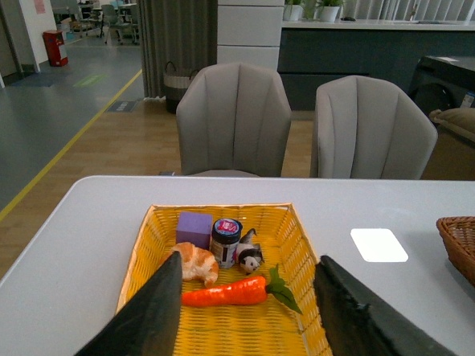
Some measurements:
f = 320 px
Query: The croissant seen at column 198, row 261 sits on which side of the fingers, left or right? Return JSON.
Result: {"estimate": "left"}
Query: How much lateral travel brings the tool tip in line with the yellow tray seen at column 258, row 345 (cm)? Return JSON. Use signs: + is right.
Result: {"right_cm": 4.6}
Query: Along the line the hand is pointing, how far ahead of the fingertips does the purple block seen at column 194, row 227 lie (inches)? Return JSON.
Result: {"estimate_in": 14.5}
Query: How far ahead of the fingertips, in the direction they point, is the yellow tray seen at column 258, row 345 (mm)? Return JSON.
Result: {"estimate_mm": 193}
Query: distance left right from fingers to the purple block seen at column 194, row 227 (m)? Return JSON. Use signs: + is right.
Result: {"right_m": -0.047}
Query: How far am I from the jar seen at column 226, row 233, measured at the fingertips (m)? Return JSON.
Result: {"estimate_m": 0.400}
